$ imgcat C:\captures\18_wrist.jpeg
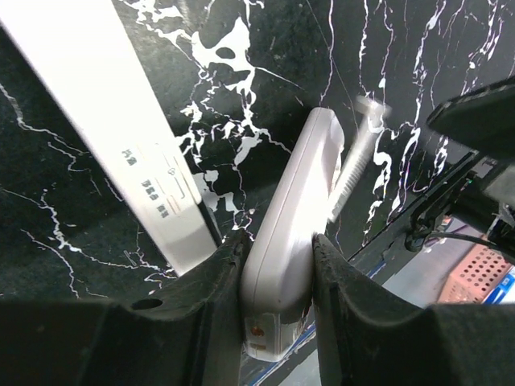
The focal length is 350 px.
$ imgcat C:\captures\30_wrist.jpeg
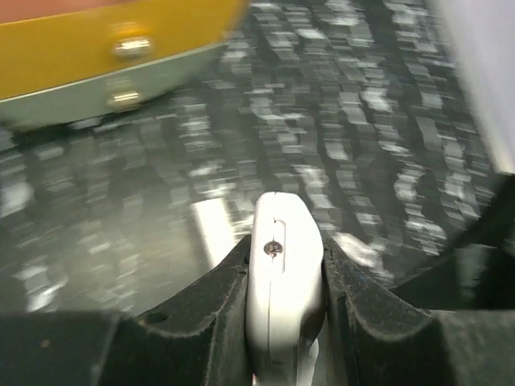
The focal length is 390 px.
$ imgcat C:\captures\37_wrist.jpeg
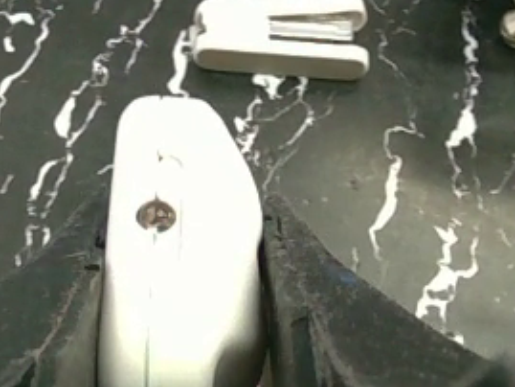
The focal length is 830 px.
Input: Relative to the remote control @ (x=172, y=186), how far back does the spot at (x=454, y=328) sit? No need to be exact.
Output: 36 centimetres farther.
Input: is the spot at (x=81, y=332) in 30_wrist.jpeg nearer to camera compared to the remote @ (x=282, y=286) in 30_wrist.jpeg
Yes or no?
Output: yes
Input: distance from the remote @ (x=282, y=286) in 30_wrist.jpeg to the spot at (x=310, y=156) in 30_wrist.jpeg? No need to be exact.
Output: ~43 centimetres
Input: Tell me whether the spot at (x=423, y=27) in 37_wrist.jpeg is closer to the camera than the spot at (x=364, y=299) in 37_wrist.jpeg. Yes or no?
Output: no
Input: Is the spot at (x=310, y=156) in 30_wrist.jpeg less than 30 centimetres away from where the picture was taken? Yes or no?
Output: no
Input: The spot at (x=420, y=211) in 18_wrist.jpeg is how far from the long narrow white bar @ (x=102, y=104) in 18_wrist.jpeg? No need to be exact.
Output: approx 38 centimetres
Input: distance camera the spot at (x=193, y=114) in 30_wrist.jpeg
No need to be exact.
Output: Around 47 centimetres.
